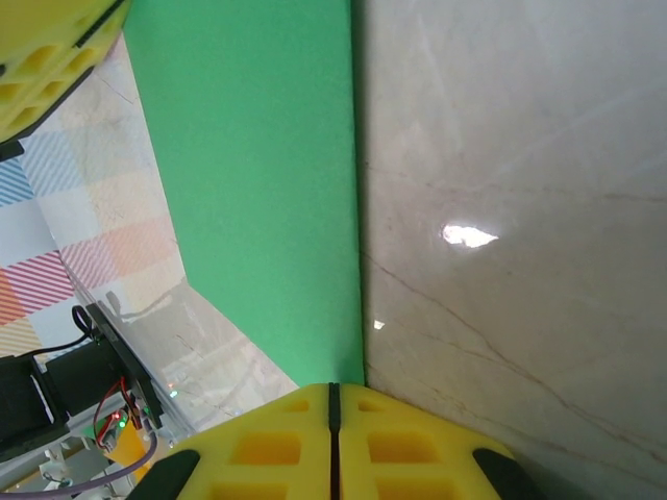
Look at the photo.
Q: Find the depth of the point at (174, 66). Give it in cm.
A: 9.9
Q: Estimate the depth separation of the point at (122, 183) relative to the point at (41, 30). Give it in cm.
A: 9.8
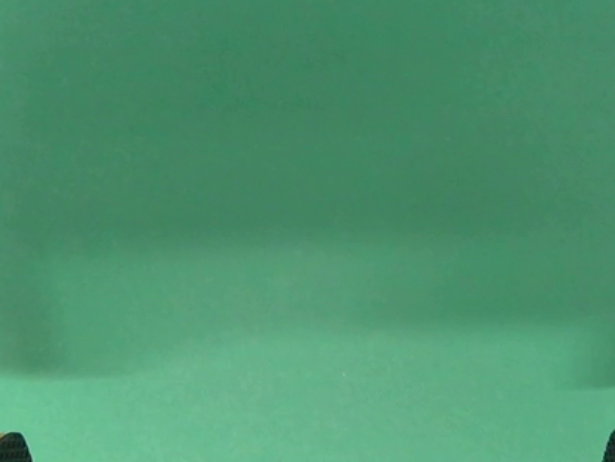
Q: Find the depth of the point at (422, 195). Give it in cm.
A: 9.4
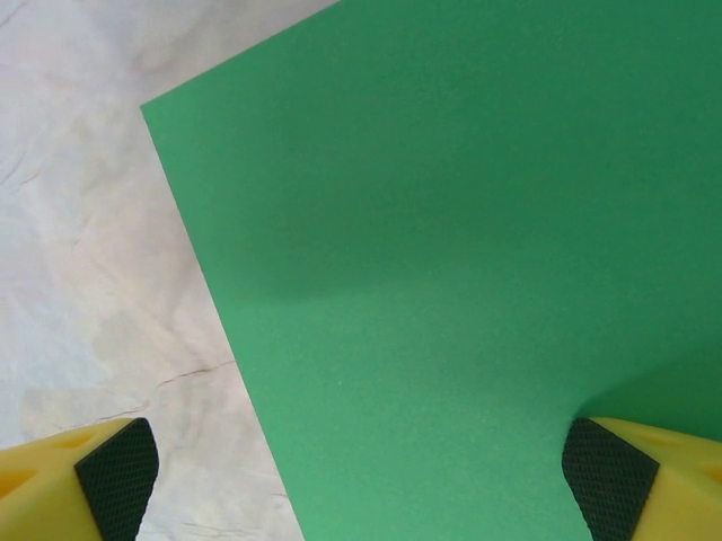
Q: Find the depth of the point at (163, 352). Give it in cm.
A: 13.8
